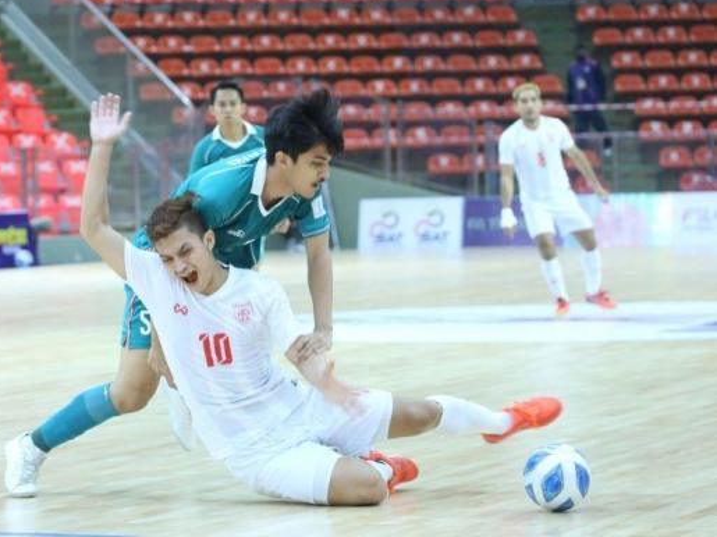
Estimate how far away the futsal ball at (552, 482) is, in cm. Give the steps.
Edges: (522, 478), (591, 478)
Real size ~ 25.4 cm
Size in pixels = 591 - 522 = 69 px
Focal length ~ 1960 px
Depth = focal length * real size / size in pixels = 1960 * 25.4 / 69 = 721.5 cm
